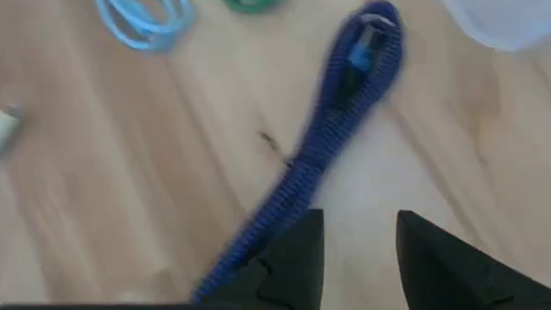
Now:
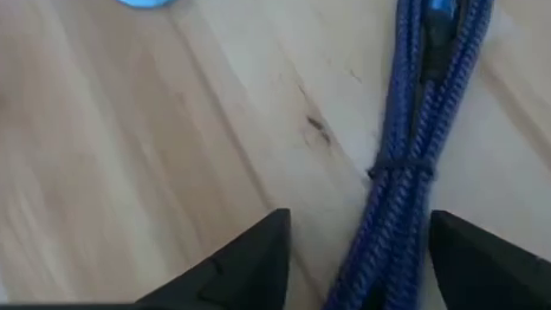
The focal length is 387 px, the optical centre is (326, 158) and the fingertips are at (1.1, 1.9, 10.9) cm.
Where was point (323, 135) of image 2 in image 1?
[271, 145]
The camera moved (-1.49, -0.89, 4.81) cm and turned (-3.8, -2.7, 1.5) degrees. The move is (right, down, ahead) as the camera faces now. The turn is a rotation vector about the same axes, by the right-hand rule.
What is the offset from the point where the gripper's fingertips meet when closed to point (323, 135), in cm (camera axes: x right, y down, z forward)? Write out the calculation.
In image 1: (271, 145)
Lens distortion: small
Corrected for the turn = (271, 145) rotated by (3.8, 2.7, -1.5) degrees = (289, 121)
Disparity in x = 289 - 323 = -34 px
Pixels from centre = 289 - 326 = -37 px
Depth = (focal length * move right - pixels from centre * move ahead) / disparity = (387 * (-1.49) - (-37) * 4.81) / (-34) = (-576.63 - (-177.97)) / (-34) = -398.66 / (-34) = 11.7 cm
Right of the camera = (x - centre x) * depth / focal length = (323 - 326) * 11.7 / 387 = -0.1 cm
Down from the camera = (y - centre y) * depth / focal length = (135 - 158) * 11.7 / 387 = -0.7 cm
From the fingertips = (right, down, depth) - fingertips = (-0.1, -0.7, 11.7) - (1.1, 1.9, 10.9) = (-1.2, -2.6, 0.8) cm
If I closed now, would that point be between the fingertips? no
